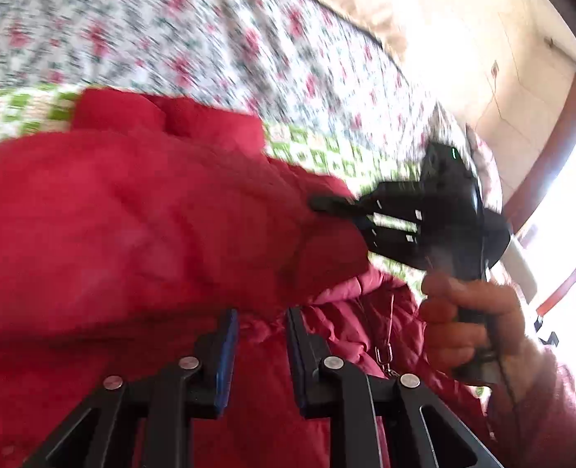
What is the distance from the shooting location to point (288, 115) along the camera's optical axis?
17.76 inches

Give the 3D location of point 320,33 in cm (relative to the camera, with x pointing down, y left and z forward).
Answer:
(-36.1, -7.0, 35.1)

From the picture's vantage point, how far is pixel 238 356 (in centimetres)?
15.9

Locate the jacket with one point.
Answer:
(108, 235)

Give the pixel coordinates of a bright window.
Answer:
(562,226)

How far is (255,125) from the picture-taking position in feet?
1.128

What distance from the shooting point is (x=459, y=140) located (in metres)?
0.797

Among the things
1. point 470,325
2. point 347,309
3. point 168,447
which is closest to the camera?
point 168,447

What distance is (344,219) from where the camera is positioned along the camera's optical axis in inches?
8.61

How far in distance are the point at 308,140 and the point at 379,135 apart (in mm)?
252

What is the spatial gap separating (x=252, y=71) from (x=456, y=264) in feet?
1.283

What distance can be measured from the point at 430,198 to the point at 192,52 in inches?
14.22

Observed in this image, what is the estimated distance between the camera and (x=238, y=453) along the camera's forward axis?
0.112 metres

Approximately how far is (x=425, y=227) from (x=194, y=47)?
373mm

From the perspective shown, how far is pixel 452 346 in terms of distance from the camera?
0.474ft

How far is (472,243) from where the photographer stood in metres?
0.155

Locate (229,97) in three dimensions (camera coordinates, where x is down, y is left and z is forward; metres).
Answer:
(-0.233, 0.093, 0.379)

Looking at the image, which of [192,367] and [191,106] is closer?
[192,367]

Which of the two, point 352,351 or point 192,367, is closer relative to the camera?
point 192,367
